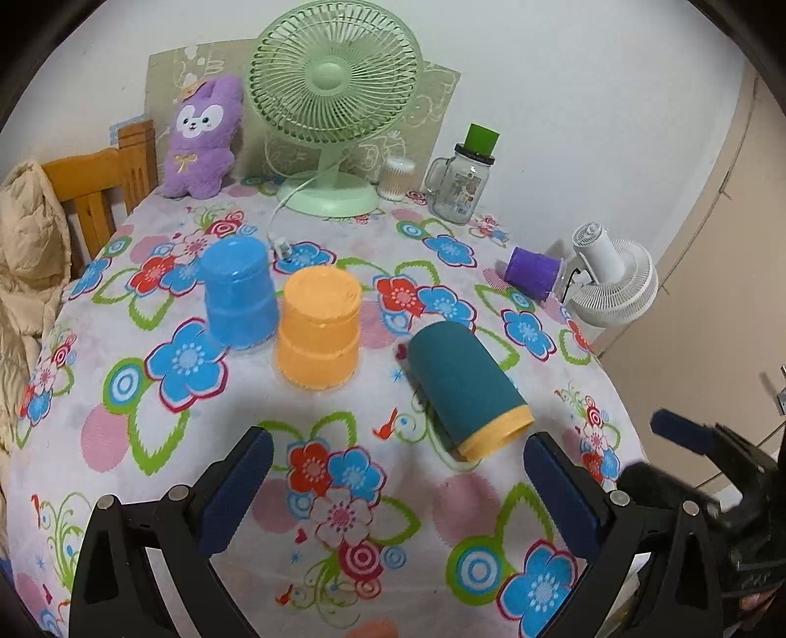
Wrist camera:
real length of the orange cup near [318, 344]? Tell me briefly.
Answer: 0.092 meters, roughly.
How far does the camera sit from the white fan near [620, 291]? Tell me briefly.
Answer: The camera is 0.613 meters from the white fan near [620, 291].
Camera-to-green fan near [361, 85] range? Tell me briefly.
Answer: Around 0.251 meters.
